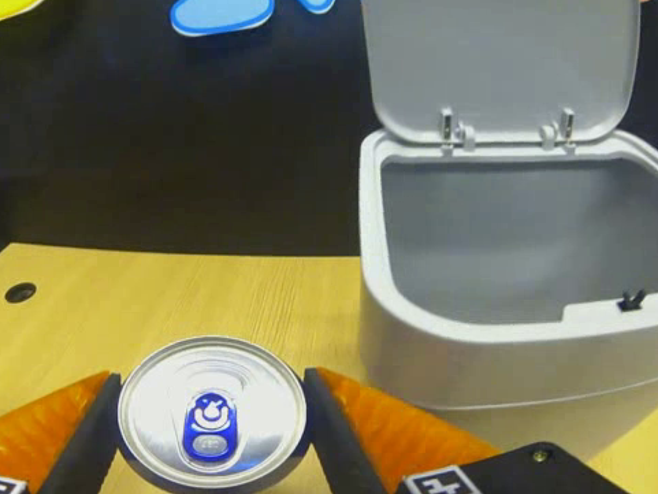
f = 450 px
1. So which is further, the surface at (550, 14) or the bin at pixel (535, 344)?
the surface at (550, 14)
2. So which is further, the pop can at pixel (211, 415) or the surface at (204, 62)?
the surface at (204, 62)
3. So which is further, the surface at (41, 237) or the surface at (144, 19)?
the surface at (41, 237)
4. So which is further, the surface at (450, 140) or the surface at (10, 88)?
the surface at (10, 88)
